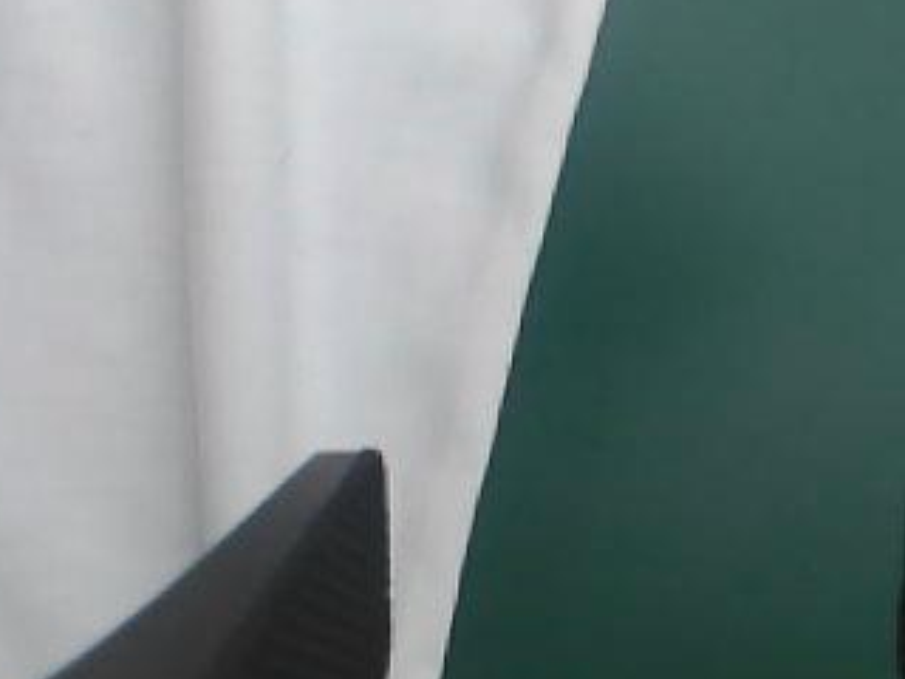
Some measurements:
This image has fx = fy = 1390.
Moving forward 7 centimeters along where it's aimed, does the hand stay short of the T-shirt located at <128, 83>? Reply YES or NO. YES.
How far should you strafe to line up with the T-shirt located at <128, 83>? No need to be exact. It comes to 9 centimeters to the left.
